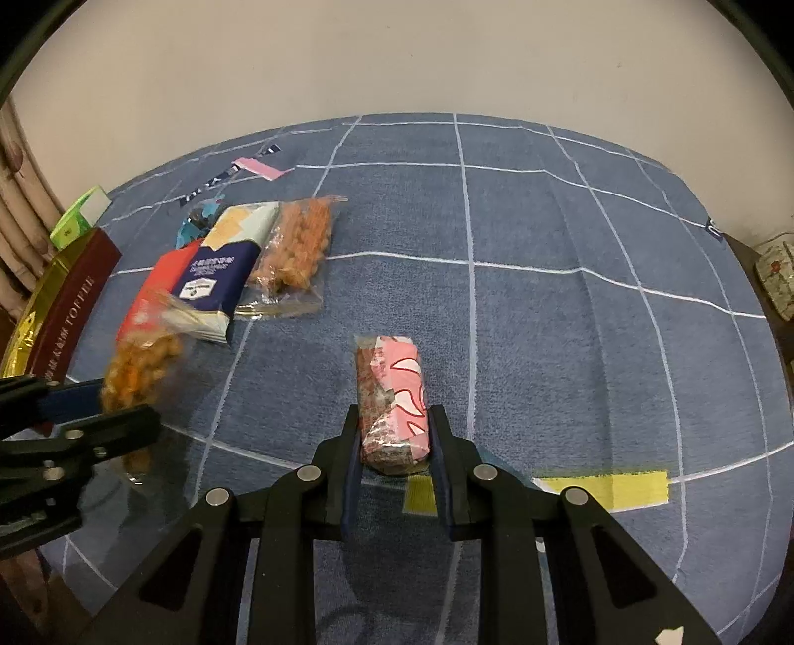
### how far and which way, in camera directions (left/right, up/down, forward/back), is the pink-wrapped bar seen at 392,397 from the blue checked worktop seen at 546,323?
0.082 meters to the left, 0.029 meters down, 0.044 meters back

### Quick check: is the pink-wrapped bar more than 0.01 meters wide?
yes

